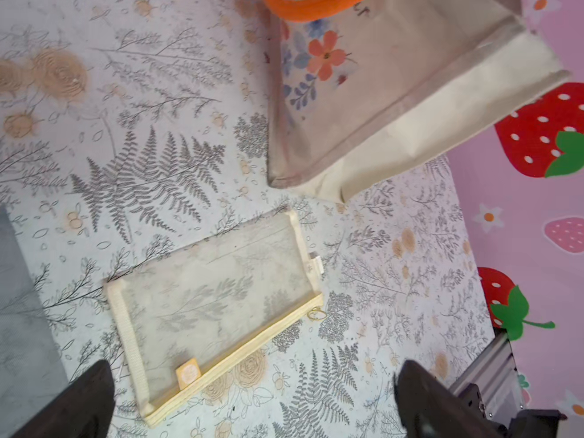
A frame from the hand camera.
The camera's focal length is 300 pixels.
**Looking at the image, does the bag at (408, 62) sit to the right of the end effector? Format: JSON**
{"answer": true}

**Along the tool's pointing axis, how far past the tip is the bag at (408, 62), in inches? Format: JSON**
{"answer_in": 7.6}

